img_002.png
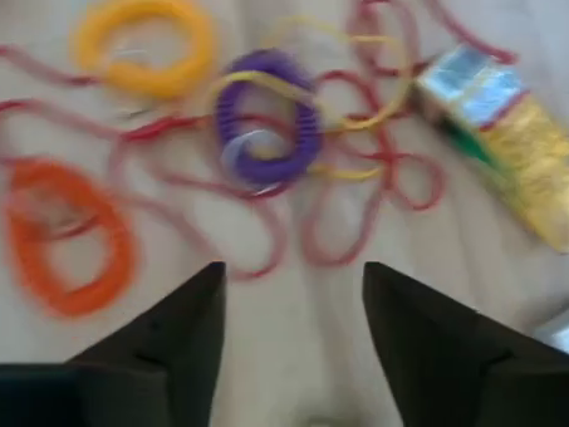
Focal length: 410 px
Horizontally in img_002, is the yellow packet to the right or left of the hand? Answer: right
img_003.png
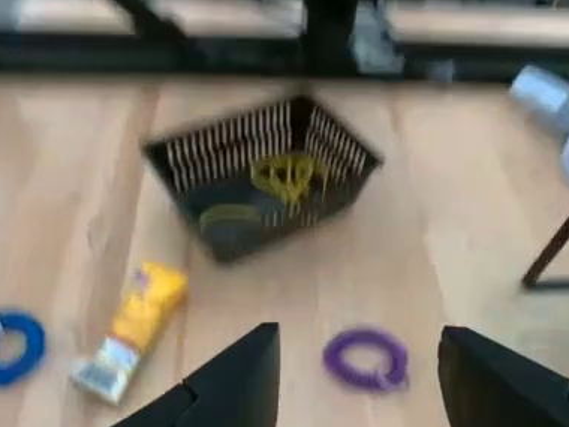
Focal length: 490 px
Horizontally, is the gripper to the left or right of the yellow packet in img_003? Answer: right
